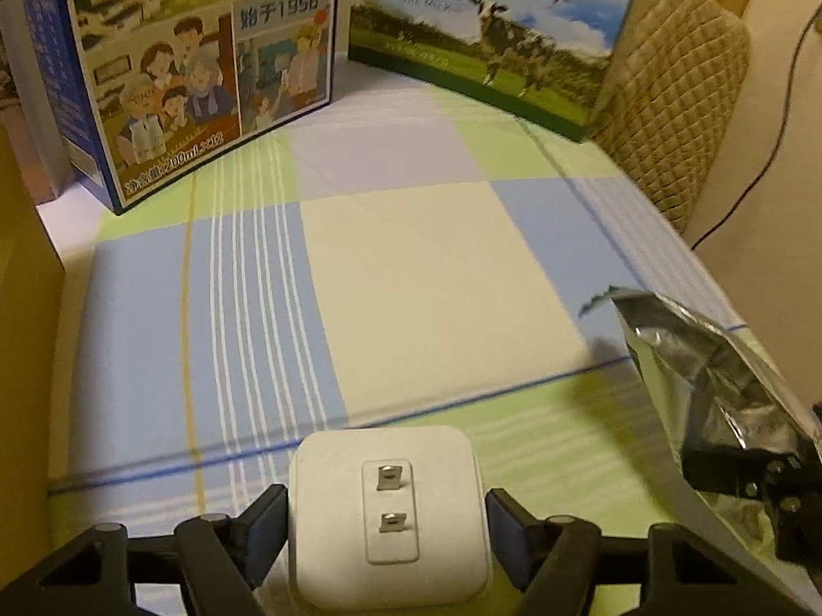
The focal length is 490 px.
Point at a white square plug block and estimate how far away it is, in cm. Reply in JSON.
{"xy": [390, 517], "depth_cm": 13.0}
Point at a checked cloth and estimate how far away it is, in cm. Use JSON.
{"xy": [403, 261], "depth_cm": 29.2}
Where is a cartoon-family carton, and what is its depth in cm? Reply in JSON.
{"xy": [189, 80], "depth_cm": 26.5}
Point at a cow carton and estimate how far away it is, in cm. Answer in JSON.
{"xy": [494, 47], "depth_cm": 36.8}
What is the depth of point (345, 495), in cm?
13.4
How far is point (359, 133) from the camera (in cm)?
36.8
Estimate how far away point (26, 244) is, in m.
0.20
